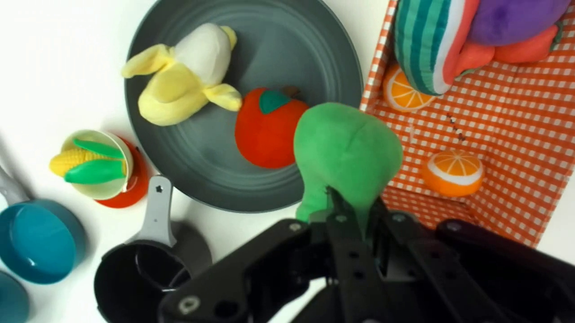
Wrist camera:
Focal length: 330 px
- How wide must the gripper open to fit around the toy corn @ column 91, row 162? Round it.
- For the toy corn @ column 91, row 162, the width is 5 centimeters.
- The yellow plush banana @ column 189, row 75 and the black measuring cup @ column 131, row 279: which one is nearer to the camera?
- Of the black measuring cup @ column 131, row 279 and the yellow plush banana @ column 189, row 75, the one nearer the lens is the yellow plush banana.
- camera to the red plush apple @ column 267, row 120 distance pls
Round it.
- The distance between the camera and the red plush apple @ column 267, row 120 comes out to 31 centimeters.
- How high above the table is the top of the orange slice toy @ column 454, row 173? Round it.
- Measured up from the table, the highest point of the orange slice toy @ column 454, row 173 is at 6 centimeters.
